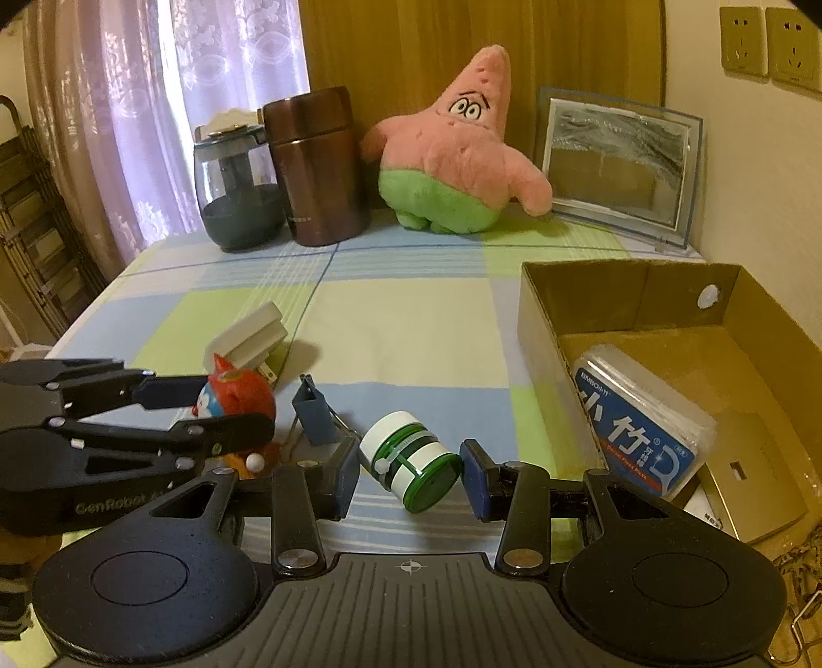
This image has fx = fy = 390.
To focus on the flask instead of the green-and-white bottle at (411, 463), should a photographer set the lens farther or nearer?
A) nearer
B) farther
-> B)
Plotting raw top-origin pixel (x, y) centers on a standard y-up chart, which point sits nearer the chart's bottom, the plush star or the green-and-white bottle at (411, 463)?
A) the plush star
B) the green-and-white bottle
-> A)
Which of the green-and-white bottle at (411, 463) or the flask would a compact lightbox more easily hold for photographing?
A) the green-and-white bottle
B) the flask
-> A)
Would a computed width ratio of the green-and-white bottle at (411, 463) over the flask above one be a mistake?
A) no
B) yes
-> B)
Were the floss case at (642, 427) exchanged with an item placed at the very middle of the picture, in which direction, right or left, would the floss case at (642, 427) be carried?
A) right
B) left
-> B)
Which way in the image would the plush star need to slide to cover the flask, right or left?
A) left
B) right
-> A)
